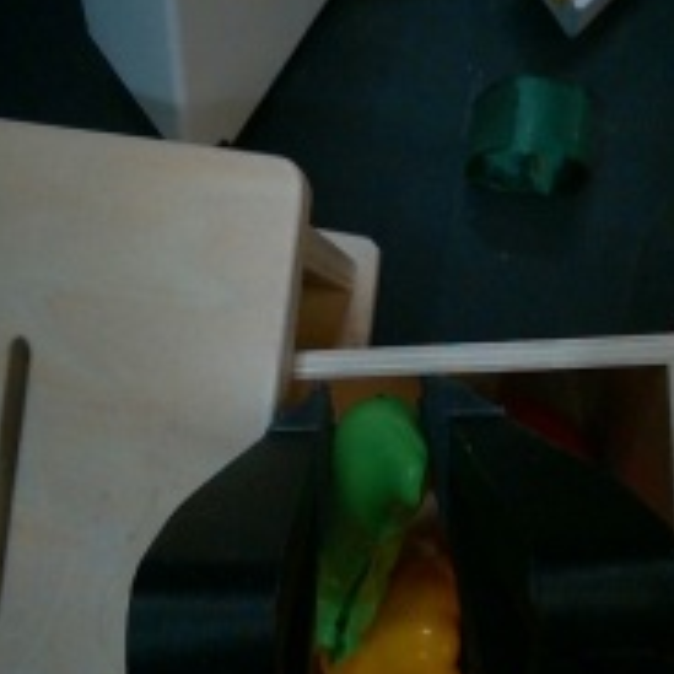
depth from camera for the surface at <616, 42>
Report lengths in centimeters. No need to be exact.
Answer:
Its depth is about 22 cm.
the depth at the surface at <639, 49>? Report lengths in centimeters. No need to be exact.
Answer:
22 cm, roughly.
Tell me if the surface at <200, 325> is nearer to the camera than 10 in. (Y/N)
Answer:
Y
